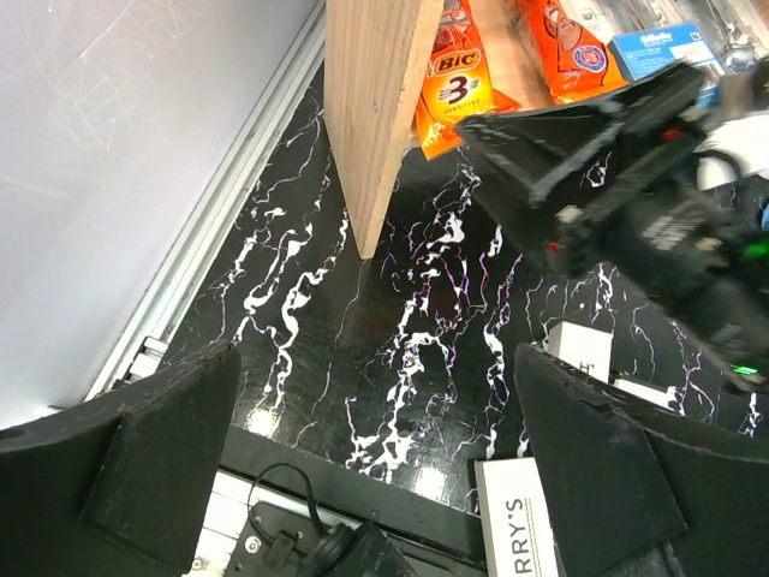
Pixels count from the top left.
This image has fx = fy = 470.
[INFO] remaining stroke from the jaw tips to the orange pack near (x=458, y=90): 22.5 centimetres
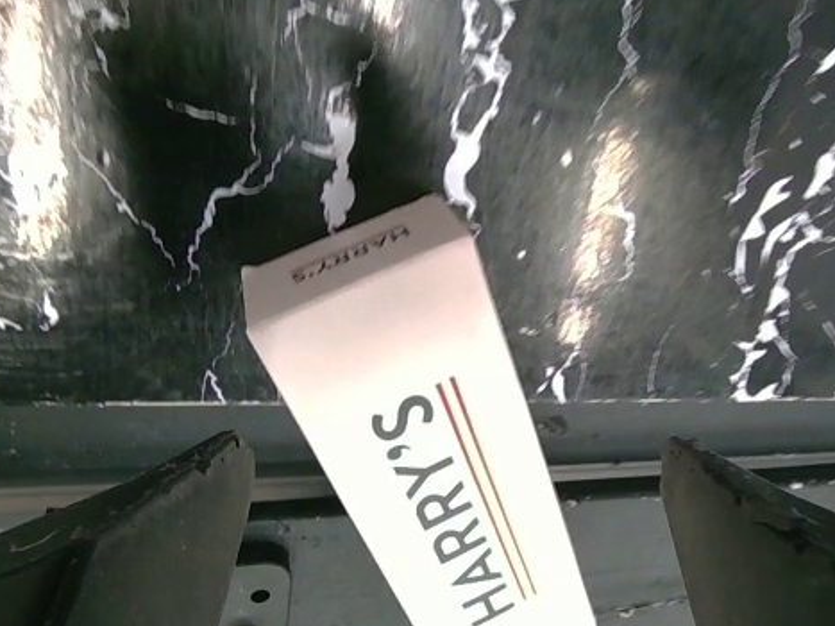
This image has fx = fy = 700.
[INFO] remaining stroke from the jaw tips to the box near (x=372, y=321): 3.1 centimetres
